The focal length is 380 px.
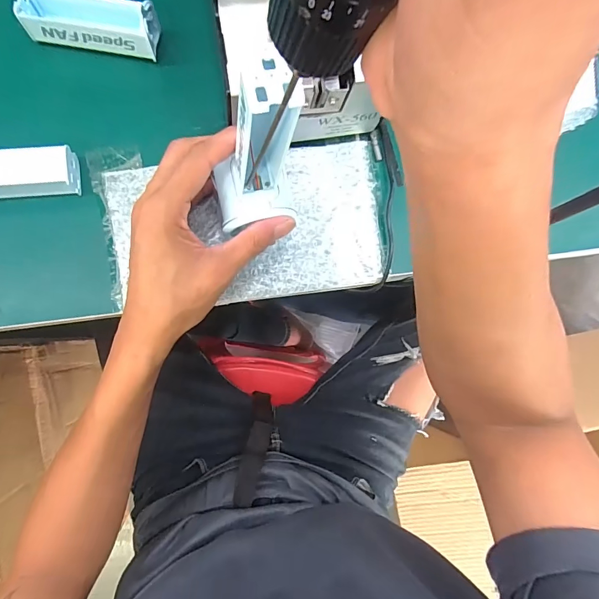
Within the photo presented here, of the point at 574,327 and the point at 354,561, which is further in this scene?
the point at 574,327

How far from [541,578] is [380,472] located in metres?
0.318

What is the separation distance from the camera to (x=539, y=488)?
219 millimetres

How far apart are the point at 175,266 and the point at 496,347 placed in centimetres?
19.3

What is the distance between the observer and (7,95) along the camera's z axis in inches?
20.76

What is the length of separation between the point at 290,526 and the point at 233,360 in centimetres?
32.1

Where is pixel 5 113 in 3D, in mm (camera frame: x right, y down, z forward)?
(-426, -266, 531)

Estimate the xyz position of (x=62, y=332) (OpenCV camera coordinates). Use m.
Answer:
(-0.424, 0.060, 0.635)

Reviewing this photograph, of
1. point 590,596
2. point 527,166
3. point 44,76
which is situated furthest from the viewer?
point 44,76

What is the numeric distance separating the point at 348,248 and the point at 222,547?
28.9cm

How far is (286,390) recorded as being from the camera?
23.75 inches

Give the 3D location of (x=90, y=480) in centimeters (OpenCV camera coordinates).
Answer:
(-16.5, 14.2, 27.2)

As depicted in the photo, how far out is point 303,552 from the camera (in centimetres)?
31.0

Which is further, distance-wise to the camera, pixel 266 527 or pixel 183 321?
pixel 266 527

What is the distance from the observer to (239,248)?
267 millimetres

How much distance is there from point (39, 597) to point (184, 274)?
27.0 centimetres

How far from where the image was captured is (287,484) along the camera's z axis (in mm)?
415

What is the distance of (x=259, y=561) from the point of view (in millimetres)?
300

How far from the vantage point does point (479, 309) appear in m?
0.186

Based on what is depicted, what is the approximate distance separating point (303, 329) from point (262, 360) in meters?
0.305

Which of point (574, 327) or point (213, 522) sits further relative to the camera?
point (574, 327)

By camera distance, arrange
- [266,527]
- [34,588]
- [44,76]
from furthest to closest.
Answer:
[44,76]
[266,527]
[34,588]

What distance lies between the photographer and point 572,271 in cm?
82.8
